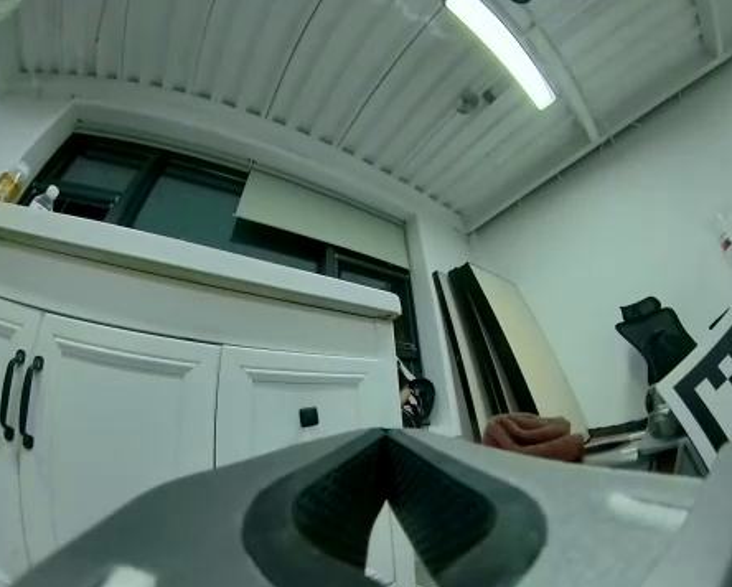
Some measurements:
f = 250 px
Q1. Given point column 366, row 81 and point column 505, row 175, return the one farther from the camera.
A1. Point column 505, row 175, it's more distant.

Q2. Find the real distance, not the image one, between point column 488, row 330 and point column 572, row 297. (in m)
A2. ~1.03 m

Q3. does the camera sit more than 0.7 m from point column 561, row 111
A3. yes

Q4. What's the z-distance of point column 483, row 139 from the camera in m?
A4. Roughly 2.08 m from the viewpoint.

Q5. i need the depth for point column 488, row 330
(in m)
A5. I'd say 1.83 m.

Q6. So is point column 284, row 198 further from the camera than 3.9 m, would you say?
A6. no

Q7. What is the depth value of point column 572, row 297 in m?
A7. Close to 1.94 m.

